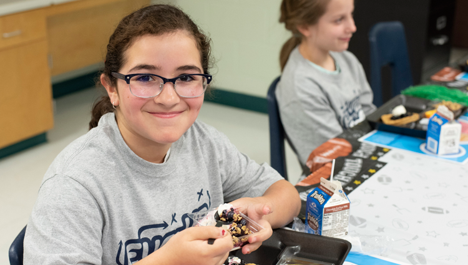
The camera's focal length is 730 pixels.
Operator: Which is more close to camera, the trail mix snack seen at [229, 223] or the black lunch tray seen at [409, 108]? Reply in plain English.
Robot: Of the black lunch tray seen at [409, 108] and the trail mix snack seen at [229, 223], the one nearer the lens is the trail mix snack.
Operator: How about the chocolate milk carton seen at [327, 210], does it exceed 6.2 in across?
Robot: No.
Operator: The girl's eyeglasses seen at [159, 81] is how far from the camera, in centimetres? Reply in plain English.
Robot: The girl's eyeglasses seen at [159, 81] appears at a camera distance of 104.2 cm.
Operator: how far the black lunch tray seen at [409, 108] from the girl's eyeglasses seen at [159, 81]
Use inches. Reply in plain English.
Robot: Taking depth into account, the black lunch tray seen at [409, 108] and the girl's eyeglasses seen at [159, 81] are 28.2 in apart.
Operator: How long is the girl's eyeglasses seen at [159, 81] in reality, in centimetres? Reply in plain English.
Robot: At its longest, the girl's eyeglasses seen at [159, 81] measures roughly 13.8 cm.
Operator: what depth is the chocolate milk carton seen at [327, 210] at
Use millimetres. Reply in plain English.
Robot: The distance from the camera to the chocolate milk carton seen at [327, 210] is 1072 mm.
